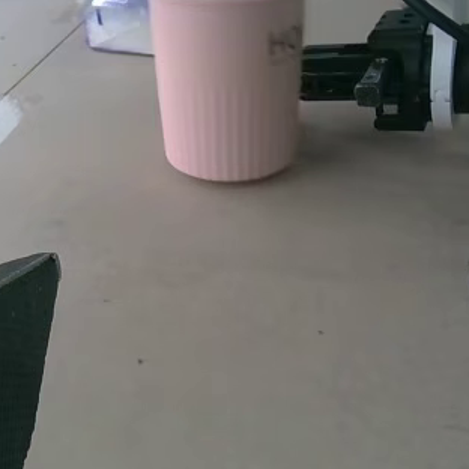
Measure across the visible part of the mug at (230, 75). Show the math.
Physical size ≈ 7.3 cm
Edge pixels: (157, 75), (299, 75)
Size in pixels = 299 − 157 = 142 px
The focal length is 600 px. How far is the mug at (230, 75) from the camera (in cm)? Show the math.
Depth = focal length × physical size ÷ size in pixels = 600 × 7.3 ÷ 142 = 30.8 cm
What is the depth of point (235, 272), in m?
0.26
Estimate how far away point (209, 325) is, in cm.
23.7
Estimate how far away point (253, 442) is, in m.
0.19
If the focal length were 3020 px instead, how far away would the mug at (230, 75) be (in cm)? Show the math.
Depth = focal length × physical size ÷ size in pixels = 3020 × 7.3 ÷ 142 = 155.3 cm
